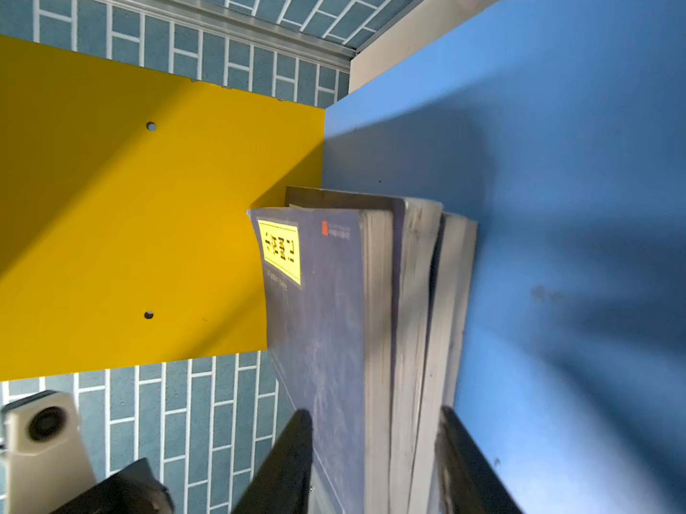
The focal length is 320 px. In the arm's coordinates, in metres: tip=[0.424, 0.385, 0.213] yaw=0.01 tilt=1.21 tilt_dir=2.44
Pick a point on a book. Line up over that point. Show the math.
Book: at (327, 249)
Going straight down, the gripper lands at: (490, 402)
Offset right in the image ~ -0.037 m
Offset up in the image ~ 0.053 m
Image right, in the arm's axes = (cos(yaw), sin(yaw)) = (cos(0.01), sin(0.01)) = (1.000, 0.010)
Image up, in the arm's axes = (-sin(yaw), cos(yaw)) = (-0.010, 1.000)
Move = offset right * image right + offset up * image up = -0.037 * (1.000, 0.010) + 0.053 * (-0.010, 1.000) = (-0.038, 0.053) m
Goal = tip + move = (0.424, 0.385) + (-0.038, 0.053) = (0.386, 0.438) m
Distance to move = sqrt((-0.038)**2 + 0.053**2) = 0.065 m
Lined up before moving (within 0.02 m)? 0.065 >= 0.02, so no
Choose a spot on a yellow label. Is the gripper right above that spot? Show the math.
Yellow label: at (279, 235)
Going straight down, the gripper lands at: (490, 402)
Offset right in the image ~ -0.118 m
Offset up in the image ~ 0.074 m
Image right, in the arm's axes = (cos(yaw), sin(yaw)) = (cos(0.01), sin(0.01)) = (1.000, 0.010)
Image up, in the arm's axes = (-sin(yaw), cos(yaw)) = (-0.010, 1.000)
Move = offset right * image right + offset up * image up = -0.118 * (1.000, 0.010) + 0.074 * (-0.010, 1.000) = (-0.119, 0.073) m
Goal = tip + move = (0.424, 0.385) + (-0.119, 0.073) = (0.305, 0.458) m
Distance to move = sqrt((-0.119)**2 + 0.073**2) = 0.140 m
Lined up (within 0.02 m)? 0.140 >= 0.02, so no
